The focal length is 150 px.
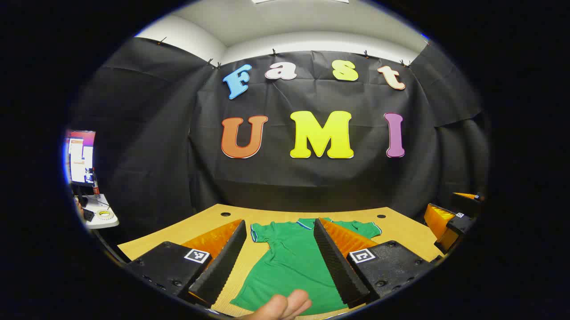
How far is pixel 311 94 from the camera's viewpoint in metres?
0.748

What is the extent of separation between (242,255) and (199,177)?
65.7 centimetres

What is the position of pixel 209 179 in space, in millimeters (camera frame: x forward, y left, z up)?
(798, 460, -110)

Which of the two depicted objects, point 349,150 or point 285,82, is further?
point 285,82

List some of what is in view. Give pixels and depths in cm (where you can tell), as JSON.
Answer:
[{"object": "tan wooden table", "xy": [401, 230]}, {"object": "green short-sleeved polo shirt", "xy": [291, 267], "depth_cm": 29.1}]

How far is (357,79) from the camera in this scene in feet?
2.343

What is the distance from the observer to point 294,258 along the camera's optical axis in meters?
0.333

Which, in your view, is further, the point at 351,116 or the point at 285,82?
the point at 285,82

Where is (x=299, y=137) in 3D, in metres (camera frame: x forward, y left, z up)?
(0.750, -0.081, 0.161)

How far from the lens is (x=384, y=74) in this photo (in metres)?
0.664

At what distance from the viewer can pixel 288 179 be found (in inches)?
29.23

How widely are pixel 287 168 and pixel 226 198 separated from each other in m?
0.431

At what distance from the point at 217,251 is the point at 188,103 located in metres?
1.056

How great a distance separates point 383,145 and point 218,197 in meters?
1.037

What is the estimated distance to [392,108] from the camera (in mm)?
648

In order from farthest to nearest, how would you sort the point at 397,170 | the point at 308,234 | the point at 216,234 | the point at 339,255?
the point at 397,170 > the point at 308,234 > the point at 216,234 > the point at 339,255

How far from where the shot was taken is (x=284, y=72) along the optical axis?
2.581ft

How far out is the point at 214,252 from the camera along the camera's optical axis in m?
0.074
